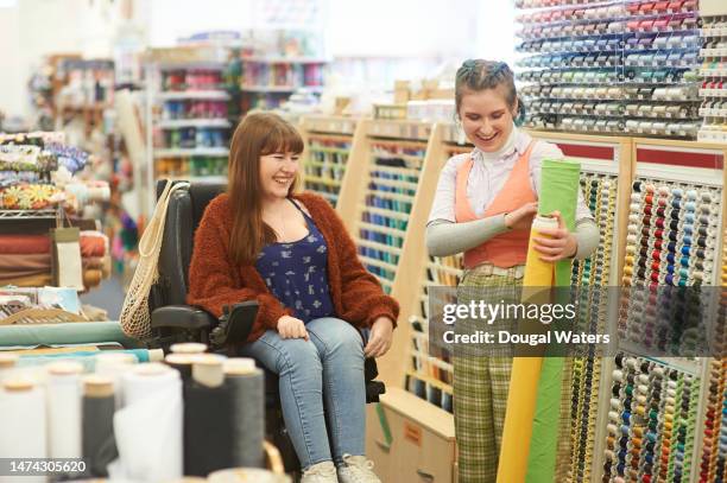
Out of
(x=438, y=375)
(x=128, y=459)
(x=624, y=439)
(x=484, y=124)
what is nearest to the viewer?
(x=128, y=459)

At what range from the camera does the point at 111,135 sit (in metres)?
11.8

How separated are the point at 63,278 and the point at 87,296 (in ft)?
17.3

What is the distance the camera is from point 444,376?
5.14 meters

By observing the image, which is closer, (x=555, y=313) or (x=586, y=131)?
(x=555, y=313)

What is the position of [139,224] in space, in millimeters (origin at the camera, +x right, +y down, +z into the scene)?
(-2133, -158, 10781)

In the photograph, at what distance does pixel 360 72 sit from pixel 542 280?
24.1 feet

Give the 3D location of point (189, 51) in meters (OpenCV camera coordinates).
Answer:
(-1.49, -1.63, 9.68)

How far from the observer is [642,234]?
381cm

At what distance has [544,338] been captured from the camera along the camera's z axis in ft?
10.8

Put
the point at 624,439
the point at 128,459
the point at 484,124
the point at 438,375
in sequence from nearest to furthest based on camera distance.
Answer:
the point at 128,459 → the point at 484,124 → the point at 624,439 → the point at 438,375

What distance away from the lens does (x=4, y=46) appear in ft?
63.1

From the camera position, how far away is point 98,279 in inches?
212

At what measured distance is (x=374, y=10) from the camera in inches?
453

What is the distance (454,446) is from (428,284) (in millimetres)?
1033

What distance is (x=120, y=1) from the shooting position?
1525cm

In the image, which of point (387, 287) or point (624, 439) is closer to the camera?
point (624, 439)

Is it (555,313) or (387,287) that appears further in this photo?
(387,287)

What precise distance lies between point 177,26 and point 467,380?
10166 mm

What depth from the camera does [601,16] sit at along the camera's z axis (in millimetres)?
4113

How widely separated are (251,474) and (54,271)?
3.27 metres

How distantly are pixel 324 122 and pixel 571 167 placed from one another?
383 cm

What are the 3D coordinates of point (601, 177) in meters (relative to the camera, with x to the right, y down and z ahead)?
(0.85, -0.23, 4.02)
